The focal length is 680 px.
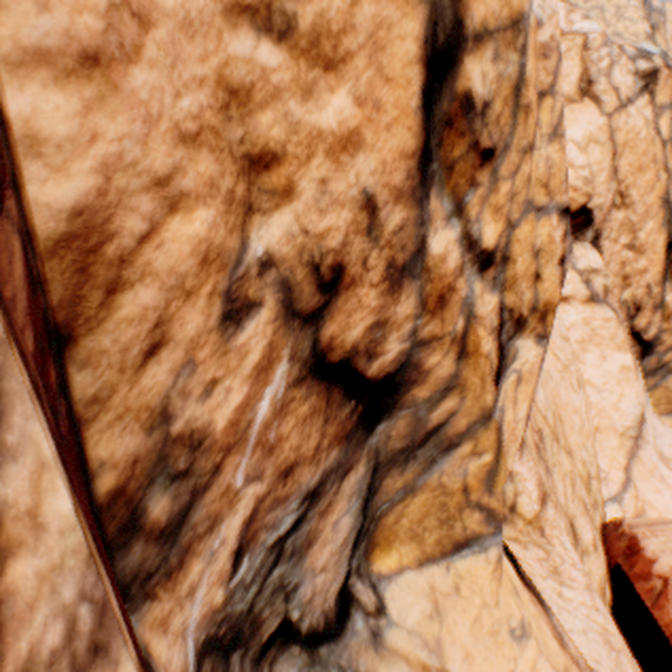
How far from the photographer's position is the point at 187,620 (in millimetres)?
7015

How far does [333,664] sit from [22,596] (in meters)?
8.29

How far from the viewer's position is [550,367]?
20.7 metres

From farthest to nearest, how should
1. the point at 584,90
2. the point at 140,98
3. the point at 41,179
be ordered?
the point at 584,90
the point at 140,98
the point at 41,179

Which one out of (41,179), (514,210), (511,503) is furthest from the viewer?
(511,503)

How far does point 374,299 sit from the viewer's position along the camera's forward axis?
780 centimetres

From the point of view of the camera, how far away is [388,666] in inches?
407

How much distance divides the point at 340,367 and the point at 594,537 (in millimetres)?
13991

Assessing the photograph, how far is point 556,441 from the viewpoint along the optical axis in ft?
60.7

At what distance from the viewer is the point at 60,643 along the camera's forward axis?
2586mm

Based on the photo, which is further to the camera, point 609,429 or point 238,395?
point 609,429

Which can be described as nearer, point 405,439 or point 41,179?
point 41,179

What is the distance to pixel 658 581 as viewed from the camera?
59.8 ft

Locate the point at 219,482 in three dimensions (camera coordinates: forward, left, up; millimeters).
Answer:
(6652, 1113, -1332)

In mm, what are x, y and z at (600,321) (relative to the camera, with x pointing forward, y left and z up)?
(25456, -9759, 707)

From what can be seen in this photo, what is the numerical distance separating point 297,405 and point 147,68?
4.11m

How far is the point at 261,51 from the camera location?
209 inches

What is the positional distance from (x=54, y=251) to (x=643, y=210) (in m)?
29.6

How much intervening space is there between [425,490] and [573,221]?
1821 cm

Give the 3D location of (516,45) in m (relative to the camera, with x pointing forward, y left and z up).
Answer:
(8.56, -2.38, 3.86)

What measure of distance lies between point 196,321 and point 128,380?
2.49 feet

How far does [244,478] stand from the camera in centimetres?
701

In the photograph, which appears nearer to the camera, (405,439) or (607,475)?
(405,439)
